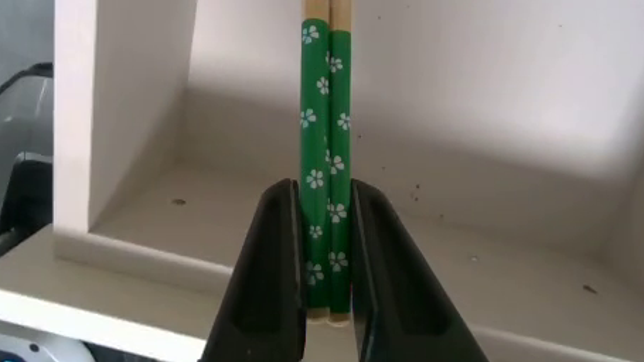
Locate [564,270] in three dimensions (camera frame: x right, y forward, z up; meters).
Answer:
(0.161, 0.317, -0.061)

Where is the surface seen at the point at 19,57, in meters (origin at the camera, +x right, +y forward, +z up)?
(-0.460, 0.673, 0.188)

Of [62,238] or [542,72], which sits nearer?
[62,238]

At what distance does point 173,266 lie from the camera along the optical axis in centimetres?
22.5

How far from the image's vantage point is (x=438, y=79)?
33.1 centimetres

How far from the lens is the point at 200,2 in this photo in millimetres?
330

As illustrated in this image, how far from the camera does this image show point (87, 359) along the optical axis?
12.79 inches

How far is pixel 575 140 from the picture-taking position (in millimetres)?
338

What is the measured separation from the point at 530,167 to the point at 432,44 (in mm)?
115

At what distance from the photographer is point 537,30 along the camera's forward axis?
0.32 m

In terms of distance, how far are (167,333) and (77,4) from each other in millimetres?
160

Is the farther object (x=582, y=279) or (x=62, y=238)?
(x=582, y=279)

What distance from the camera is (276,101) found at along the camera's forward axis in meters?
0.35

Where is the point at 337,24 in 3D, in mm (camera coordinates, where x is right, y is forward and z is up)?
(4, 145, 48)

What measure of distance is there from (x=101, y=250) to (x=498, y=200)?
0.28 meters

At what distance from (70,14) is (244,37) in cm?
13.7

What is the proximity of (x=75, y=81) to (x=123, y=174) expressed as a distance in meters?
0.07

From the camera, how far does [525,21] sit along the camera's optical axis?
1.033ft

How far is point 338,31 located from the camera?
0.477 feet

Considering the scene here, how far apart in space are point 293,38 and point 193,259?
0.18 meters

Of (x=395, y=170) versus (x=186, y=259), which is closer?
(x=186, y=259)
